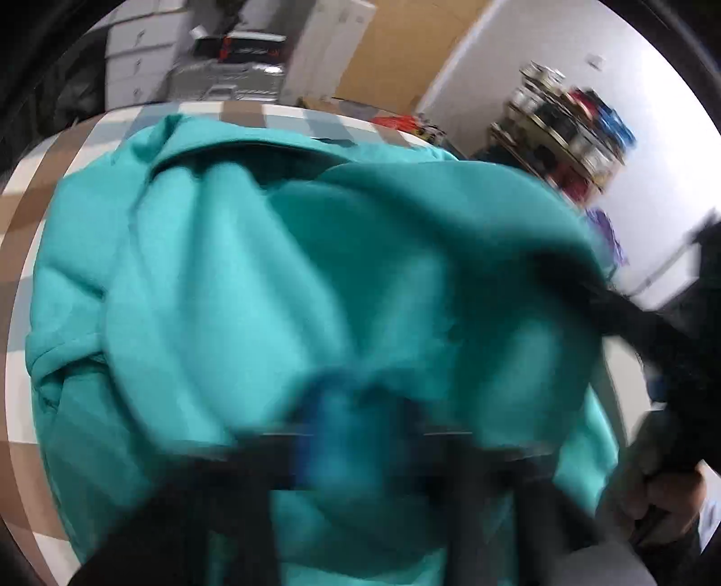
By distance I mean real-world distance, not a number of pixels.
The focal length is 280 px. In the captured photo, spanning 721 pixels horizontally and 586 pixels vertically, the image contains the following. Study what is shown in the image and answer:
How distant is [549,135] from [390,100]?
125.4 centimetres

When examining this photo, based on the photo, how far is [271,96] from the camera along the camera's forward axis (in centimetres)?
80.7

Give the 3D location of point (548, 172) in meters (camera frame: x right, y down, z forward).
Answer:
(0.877, -0.632, 0.954)

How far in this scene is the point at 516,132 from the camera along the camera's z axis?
1.039 meters

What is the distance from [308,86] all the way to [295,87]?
0.062 meters

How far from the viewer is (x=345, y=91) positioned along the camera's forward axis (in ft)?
4.771

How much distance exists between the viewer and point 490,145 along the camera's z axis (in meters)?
1.263

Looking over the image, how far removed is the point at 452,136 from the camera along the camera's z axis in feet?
5.358

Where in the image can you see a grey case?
[216, 86]

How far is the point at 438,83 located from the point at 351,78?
2.315 ft

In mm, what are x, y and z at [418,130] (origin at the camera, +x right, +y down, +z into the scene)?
(354, -1068, 1399)

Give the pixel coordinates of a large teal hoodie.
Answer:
(253,280)

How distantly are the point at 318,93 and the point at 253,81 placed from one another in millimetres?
400

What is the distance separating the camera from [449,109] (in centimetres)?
157.7

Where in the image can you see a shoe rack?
(572, 131)

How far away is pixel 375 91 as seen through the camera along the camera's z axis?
1.515 m

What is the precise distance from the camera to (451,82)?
1481 millimetres
